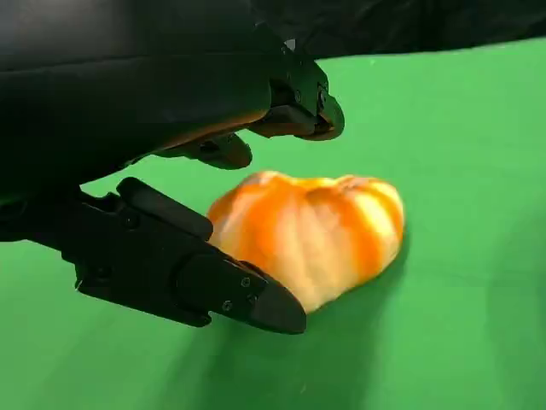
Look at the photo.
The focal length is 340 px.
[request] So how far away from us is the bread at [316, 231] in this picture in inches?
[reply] 5.9 in
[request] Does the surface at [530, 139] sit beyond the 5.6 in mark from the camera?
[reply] yes
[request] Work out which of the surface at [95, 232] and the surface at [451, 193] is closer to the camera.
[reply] the surface at [95, 232]
